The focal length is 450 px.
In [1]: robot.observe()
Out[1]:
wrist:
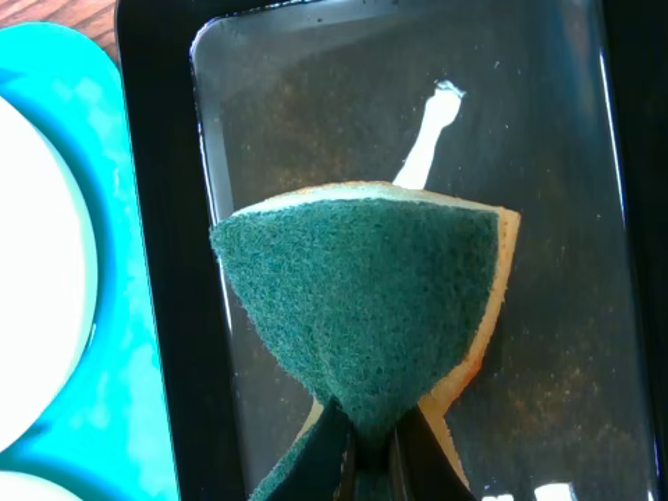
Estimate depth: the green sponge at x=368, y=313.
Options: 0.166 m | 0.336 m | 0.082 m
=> 0.082 m
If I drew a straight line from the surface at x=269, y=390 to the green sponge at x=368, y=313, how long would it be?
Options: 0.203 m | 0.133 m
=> 0.133 m
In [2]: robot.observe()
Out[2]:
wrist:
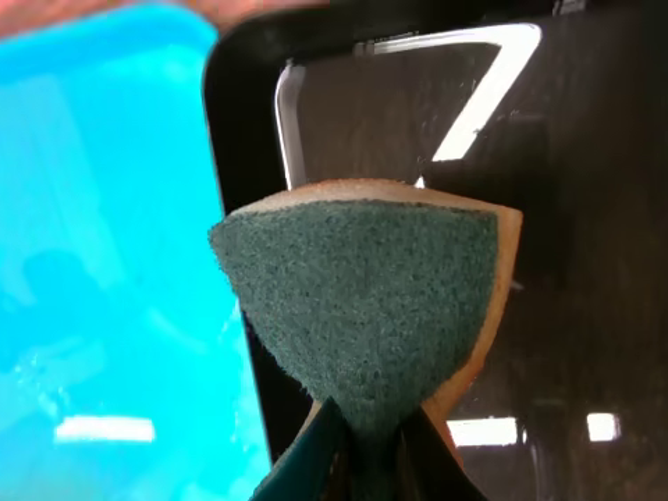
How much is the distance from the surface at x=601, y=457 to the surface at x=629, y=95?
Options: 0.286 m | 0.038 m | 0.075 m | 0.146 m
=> 0.146 m
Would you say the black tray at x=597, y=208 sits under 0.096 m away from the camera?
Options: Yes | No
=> No
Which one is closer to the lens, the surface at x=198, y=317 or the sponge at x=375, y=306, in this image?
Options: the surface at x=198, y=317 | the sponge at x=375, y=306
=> the sponge at x=375, y=306
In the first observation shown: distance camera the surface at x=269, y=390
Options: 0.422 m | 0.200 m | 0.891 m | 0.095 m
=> 0.200 m
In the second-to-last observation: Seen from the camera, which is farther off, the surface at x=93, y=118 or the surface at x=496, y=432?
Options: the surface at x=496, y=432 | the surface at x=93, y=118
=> the surface at x=93, y=118
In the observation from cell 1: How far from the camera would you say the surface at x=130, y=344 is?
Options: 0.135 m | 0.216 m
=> 0.216 m
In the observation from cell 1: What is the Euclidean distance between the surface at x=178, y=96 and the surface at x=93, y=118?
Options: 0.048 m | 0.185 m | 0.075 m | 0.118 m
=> 0.048 m
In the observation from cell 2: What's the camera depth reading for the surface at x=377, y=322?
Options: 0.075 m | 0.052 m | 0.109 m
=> 0.075 m
